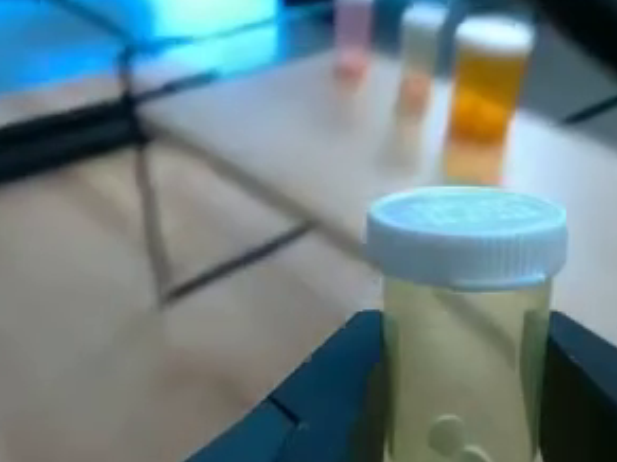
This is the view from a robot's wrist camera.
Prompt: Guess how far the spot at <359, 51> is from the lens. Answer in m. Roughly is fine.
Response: 0.49 m.

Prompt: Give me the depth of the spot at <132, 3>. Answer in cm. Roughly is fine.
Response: 361 cm.

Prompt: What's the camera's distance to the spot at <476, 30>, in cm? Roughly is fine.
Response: 40 cm.

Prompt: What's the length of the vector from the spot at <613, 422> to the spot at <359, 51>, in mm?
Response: 447 mm.

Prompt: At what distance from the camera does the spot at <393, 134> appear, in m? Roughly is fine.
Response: 0.43 m.

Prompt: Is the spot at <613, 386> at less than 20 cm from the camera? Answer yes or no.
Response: Yes.

